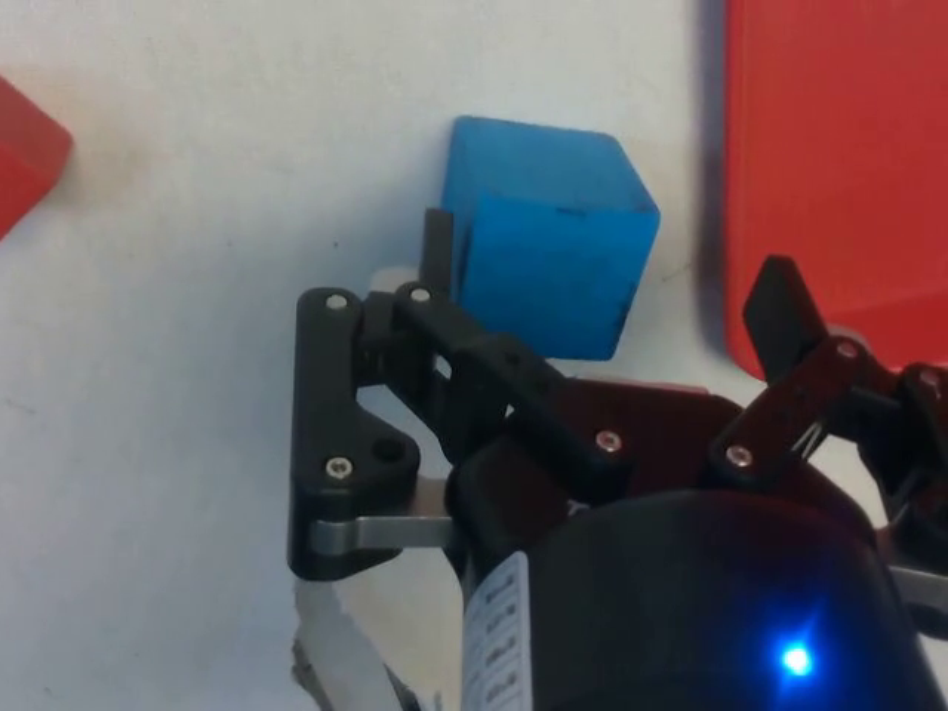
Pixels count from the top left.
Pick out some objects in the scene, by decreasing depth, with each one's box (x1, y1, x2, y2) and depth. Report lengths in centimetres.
- red tray: [724, 0, 948, 375]; 27.2 cm
- red block: [0, 77, 73, 238]; 22.8 cm
- blue cube: [441, 117, 659, 360]; 22.6 cm

